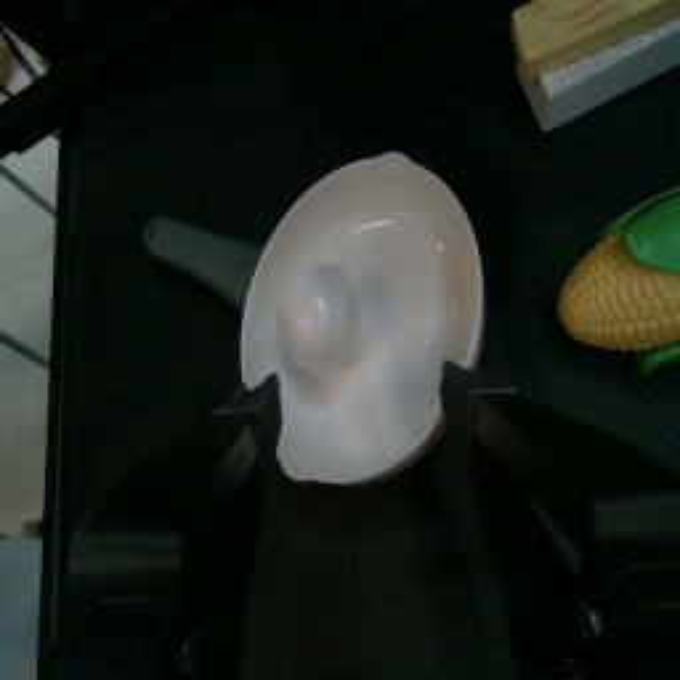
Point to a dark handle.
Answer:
(192, 253)

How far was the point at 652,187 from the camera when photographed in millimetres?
203

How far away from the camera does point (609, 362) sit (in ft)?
0.612

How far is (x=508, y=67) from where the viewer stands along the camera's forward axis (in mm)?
244

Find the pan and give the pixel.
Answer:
(359, 306)
